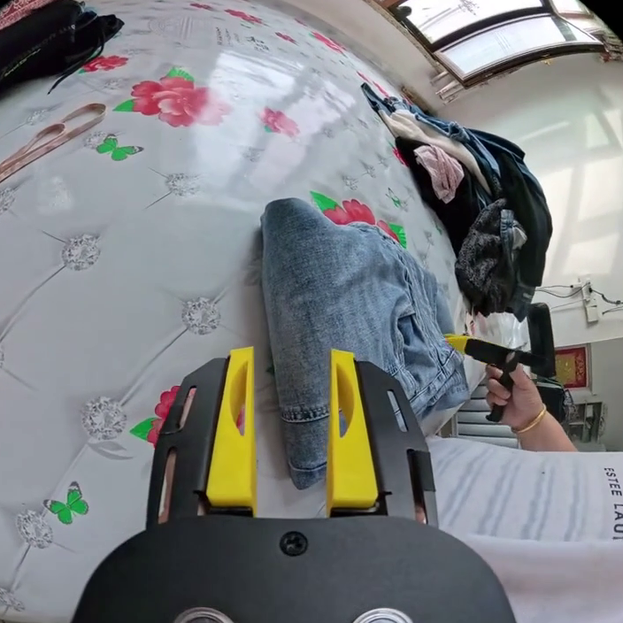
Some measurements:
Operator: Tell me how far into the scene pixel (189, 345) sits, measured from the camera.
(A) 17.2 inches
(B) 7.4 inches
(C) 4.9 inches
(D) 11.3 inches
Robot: (D)
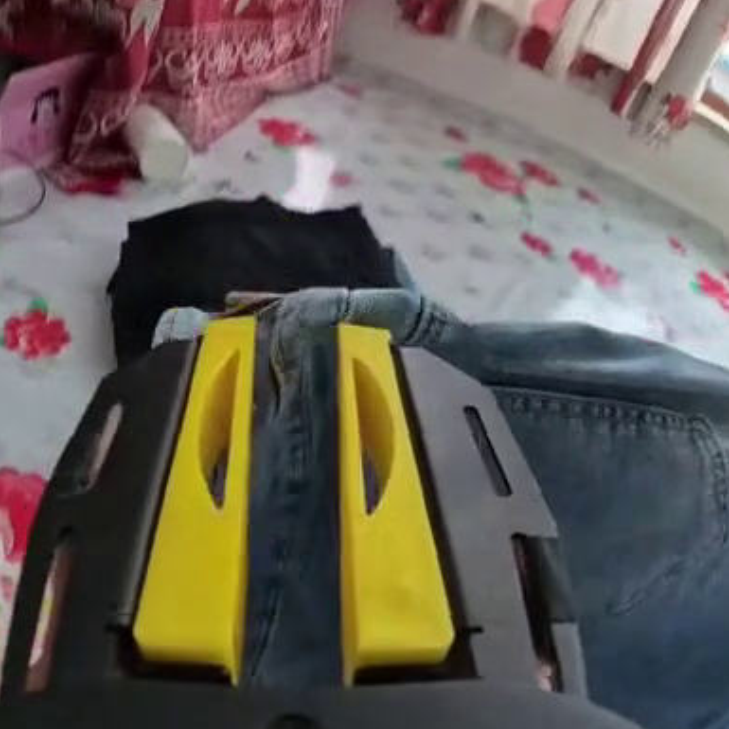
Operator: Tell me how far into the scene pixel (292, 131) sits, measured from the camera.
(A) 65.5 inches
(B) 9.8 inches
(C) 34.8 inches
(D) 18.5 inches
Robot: (A)
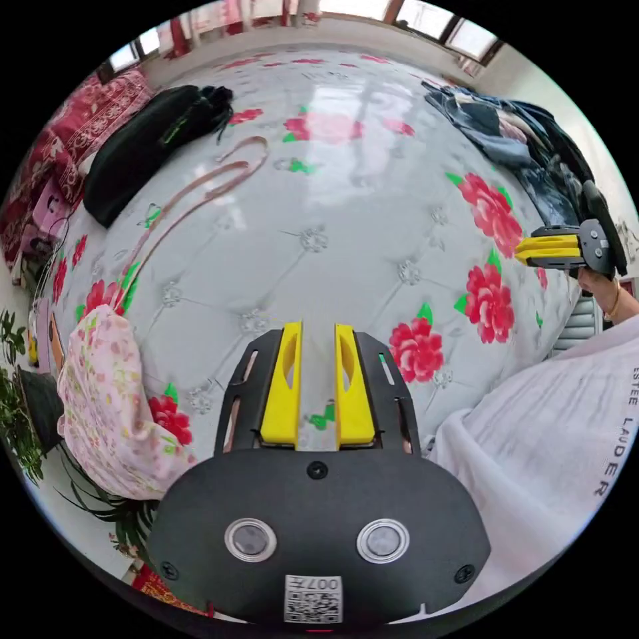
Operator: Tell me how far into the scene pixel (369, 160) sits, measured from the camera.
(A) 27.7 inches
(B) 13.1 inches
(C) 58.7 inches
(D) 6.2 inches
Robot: (B)
